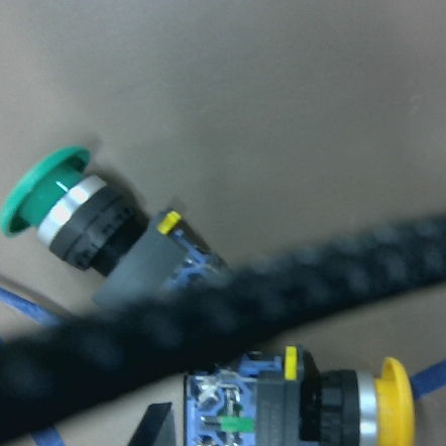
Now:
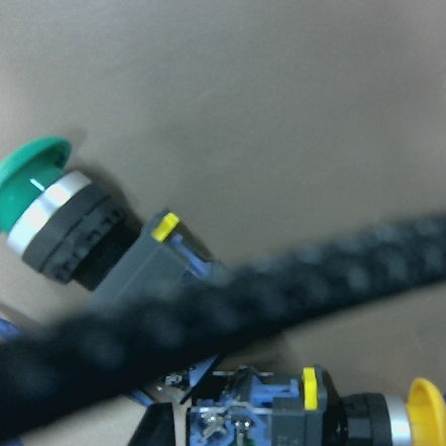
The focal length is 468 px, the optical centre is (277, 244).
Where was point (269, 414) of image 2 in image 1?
[255, 382]
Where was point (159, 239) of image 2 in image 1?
[163, 233]
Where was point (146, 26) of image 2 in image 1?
[155, 52]
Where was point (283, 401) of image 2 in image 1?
[267, 372]
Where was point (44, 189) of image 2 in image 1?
[68, 190]
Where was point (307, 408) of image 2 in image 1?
[287, 378]
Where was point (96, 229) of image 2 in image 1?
[110, 224]
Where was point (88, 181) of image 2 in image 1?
[104, 183]
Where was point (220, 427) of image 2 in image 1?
[213, 394]
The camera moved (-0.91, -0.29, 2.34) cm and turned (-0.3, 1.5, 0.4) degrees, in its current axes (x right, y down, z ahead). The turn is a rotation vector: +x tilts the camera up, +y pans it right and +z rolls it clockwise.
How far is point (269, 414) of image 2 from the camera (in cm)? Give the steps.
Same point in image 1: (255, 382)
Lens distortion: small
Corrected for the turn = (255, 382) rotated by (0.3, -1.5, -0.4) degrees = (244, 380)
Parallax in y = 380 - 414 = -34 px
Pixels from centre = 380 - 244 = 136 px
Depth = (focal length * move down - pixels from centre * move ahead) / parallax = (468 * (-0.29) - 136 * 2.34) / (-34) = (-135.72 - 318.24) / (-34) = -453.96 / (-34) = 13.4 cm
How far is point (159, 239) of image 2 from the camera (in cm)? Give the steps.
Same point in image 1: (163, 233)
Lens distortion: small
Corrected for the turn = (163, 233) rotated by (0.3, -1.5, -0.4) degrees = (150, 231)
Parallax in x = 150 - 159 = -9 px, too small to triangulate
Depth: about 12.8 cm
